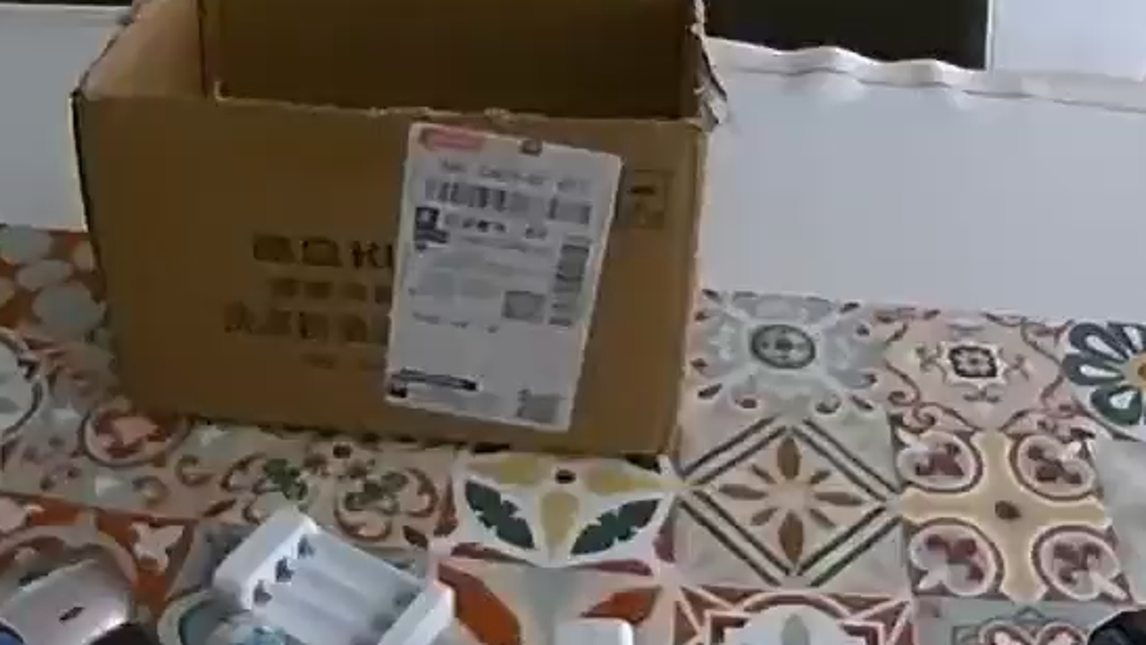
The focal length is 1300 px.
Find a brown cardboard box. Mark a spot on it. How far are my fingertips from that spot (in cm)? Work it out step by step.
Where the fingertips would meet: at (563, 615), depth ~ 12.9 cm
Brown cardboard box: at (248, 116), depth ~ 44.5 cm
Forward = object depth - fingertip depth = 44.5 - 12.9 = 31.6 cm
Right of the fingertips ~ -10.8 cm
Down from the fingertips ~ -8.7 cm
Total distance = sqrt(forward**2 + right**2 + down**2) = sqrt(31.6**2 + (-10.8)**2 + (-8.7)**2) = 34.5 cm
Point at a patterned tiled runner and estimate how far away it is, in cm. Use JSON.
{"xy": [889, 522], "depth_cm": 49.8}
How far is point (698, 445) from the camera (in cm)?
53.4
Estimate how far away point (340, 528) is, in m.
0.486
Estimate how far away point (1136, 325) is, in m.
0.615
